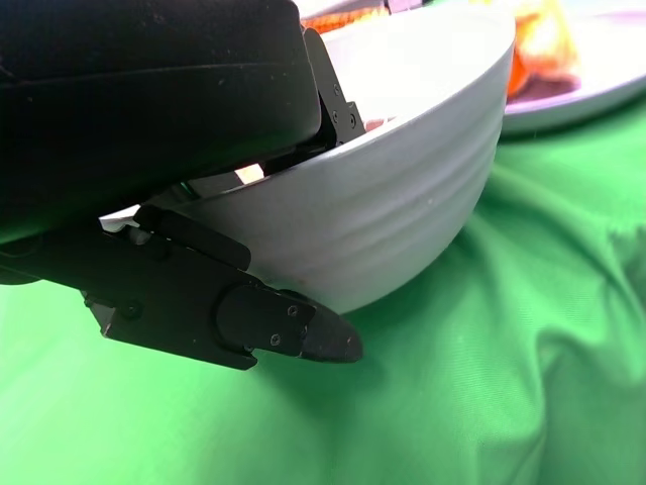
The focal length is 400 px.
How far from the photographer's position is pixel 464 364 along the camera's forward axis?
5.89 inches

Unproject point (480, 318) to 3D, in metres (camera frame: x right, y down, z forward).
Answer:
(0.062, 0.031, 0.162)

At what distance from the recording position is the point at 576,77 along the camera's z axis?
0.271m

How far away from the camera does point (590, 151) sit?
8.81 inches

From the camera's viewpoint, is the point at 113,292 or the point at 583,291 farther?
the point at 583,291

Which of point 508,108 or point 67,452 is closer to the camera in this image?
point 67,452

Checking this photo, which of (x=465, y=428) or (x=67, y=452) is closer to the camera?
(x=465, y=428)

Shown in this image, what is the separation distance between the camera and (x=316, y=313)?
119 mm

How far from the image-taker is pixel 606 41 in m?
0.311

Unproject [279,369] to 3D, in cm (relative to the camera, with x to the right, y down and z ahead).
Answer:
(-2.3, 5.6, 17.7)

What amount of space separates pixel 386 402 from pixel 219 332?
3.00 inches

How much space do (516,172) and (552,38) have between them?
96 mm

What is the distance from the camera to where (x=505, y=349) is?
0.486ft

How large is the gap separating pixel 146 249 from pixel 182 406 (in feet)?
0.381

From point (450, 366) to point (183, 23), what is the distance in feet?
0.455

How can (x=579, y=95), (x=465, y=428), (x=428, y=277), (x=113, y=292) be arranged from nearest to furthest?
(x=113, y=292), (x=465, y=428), (x=428, y=277), (x=579, y=95)

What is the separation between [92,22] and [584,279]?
0.183 meters

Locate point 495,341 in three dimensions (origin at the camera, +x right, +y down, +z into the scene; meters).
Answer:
(0.064, 0.038, 0.152)

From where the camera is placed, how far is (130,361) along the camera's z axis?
21.4cm

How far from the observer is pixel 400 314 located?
178mm

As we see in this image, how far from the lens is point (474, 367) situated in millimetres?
147

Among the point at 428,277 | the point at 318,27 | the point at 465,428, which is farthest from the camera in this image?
the point at 318,27

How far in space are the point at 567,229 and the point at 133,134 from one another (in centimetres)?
18.1
